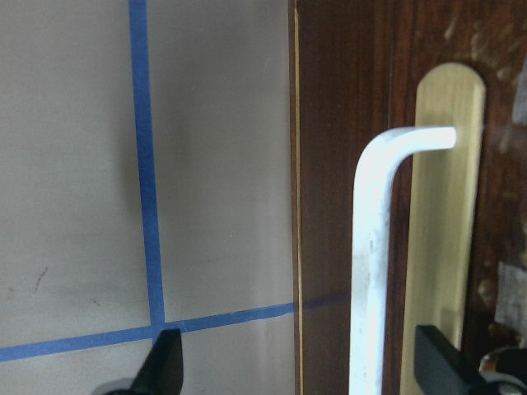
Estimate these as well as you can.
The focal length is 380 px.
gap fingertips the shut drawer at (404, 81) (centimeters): 11.4
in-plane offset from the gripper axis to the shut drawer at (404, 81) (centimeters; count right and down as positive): (4.4, -10.5)
